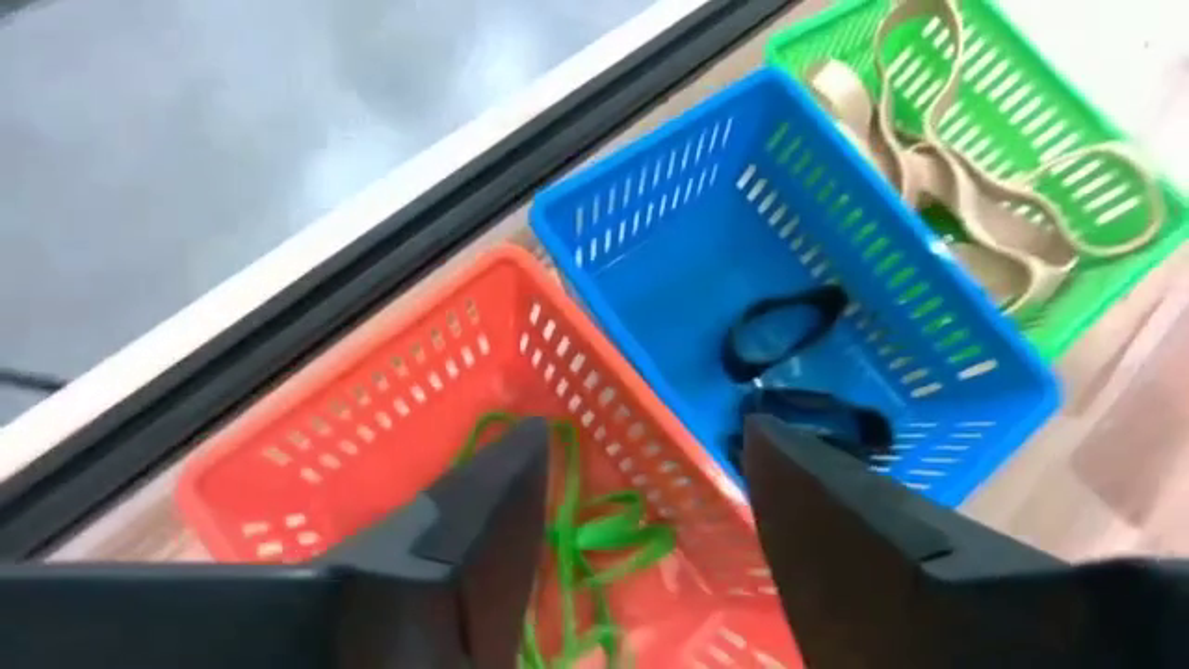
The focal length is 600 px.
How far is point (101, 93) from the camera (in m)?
1.161
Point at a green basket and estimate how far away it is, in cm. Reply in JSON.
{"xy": [1022, 119], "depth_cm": 25.7}
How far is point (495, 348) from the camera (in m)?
0.211
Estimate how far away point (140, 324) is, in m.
1.038
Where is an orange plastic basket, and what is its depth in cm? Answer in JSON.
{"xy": [344, 443], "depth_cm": 18.7}
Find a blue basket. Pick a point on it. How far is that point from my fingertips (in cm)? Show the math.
Where the fingertips would meet: at (653, 444), depth ≈ 11.0 cm
Blue basket: at (732, 212), depth ≈ 25.7 cm
Ahead = object depth - fingertip depth = 25.7 - 11.0 = 14.7 cm
Right of the fingertips ≈ 4.8 cm
Down from the fingertips ≈ -7.3 cm
Total distance = √(ahead² + right² + down²) = √(14.7² + 4.8² + (-7.3)²) = 17.1 cm
